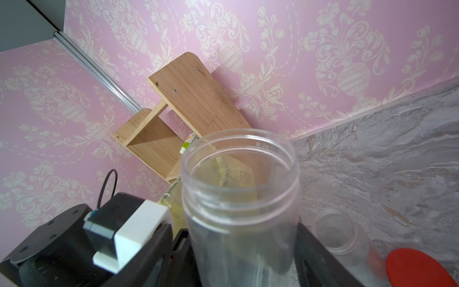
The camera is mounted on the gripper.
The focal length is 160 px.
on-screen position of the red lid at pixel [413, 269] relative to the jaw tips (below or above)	below
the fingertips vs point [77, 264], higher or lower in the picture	higher
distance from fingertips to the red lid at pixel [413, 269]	32.8 centimetres
